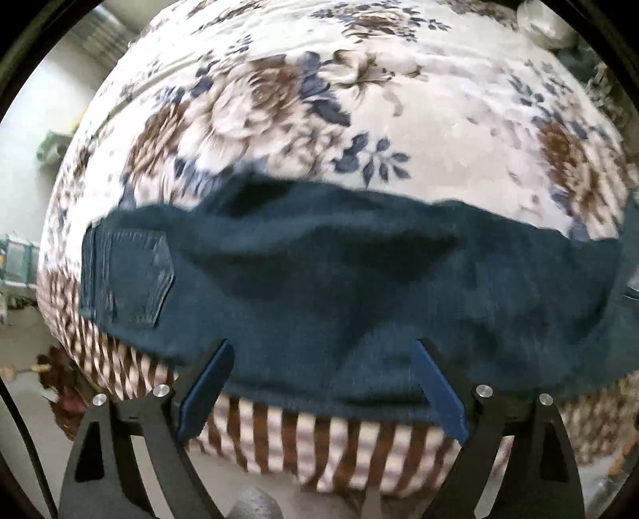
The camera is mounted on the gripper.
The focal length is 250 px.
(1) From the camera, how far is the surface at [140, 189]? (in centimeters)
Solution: 26.9 cm
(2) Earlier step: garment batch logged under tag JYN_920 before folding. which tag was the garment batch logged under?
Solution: The garment batch was logged under tag JYN_920.
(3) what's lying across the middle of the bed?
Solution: It's a pair of dark blue denim jeans.
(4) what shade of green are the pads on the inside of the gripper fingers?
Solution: They're blue, not green.
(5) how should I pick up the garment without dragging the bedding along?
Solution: Pinch a raised fold of the denim only, then lift it straight up before moving sideways.
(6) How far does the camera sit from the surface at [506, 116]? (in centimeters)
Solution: 18.5 cm
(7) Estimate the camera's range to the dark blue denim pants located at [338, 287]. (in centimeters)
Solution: 18.5 cm
